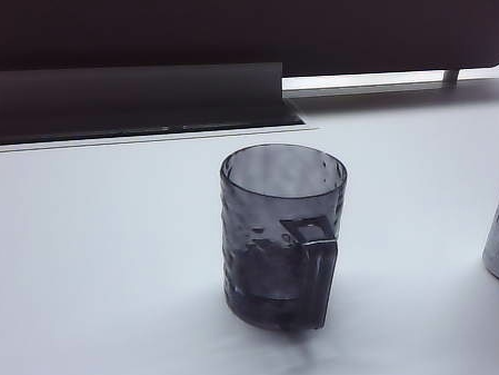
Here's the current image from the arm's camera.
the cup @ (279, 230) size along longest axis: 11.9 centimetres.
